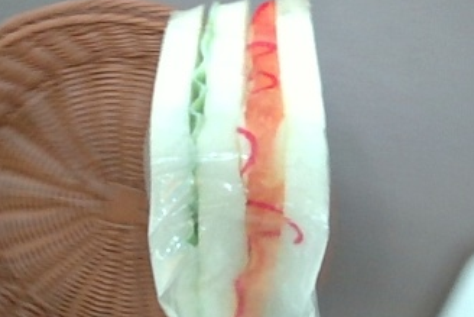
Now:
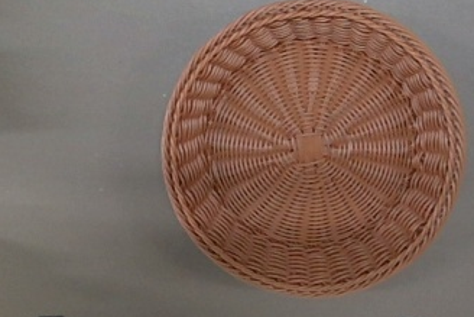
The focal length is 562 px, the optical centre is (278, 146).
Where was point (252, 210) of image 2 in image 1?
[18, 251]
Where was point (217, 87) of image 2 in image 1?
[35, 76]
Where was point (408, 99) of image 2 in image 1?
hidden
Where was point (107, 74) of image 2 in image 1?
out of view
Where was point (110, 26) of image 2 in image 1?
out of view
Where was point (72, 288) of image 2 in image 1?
out of view
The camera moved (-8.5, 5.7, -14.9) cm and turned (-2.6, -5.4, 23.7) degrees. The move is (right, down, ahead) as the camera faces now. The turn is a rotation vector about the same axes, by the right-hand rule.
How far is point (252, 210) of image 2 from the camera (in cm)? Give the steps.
Match in image 1: (18, 251)
Lens distortion: small
Corrected for the turn = (18, 251) rotated by (2.6, 5.4, -23.7) degrees = (136, 303)
Disparity in x = 136 - 252 = -116 px
Pixels from centre = 136 - 278 = -142 px
Depth = (focal length * move right - pixels from centre * move ahead) / disparity = (562 * (-8.5) - (-142) * (-14.9)) / (-116) = (-4777 - 2115.8) / (-116) = -6892.8 / (-116) = 59.4 cm
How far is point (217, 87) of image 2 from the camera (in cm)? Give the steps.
Match in image 1: (35, 76)
Lens distortion: small
Corrected for the turn = (35, 76) rotated by (2.6, 5.4, -23.7) degrees = (81, 144)
Disparity in x = 81 - 217 = -136 px
Pixels from centre = 81 - 278 = -197 px
Depth = (focal length * move right - pixels from centre * move ahead) / disparity = (562 * (-8.5) - (-197) * (-14.9)) / (-136) = (-4777 - 2935.3) / (-136) = -7712.3 / (-136) = 56.7 cm
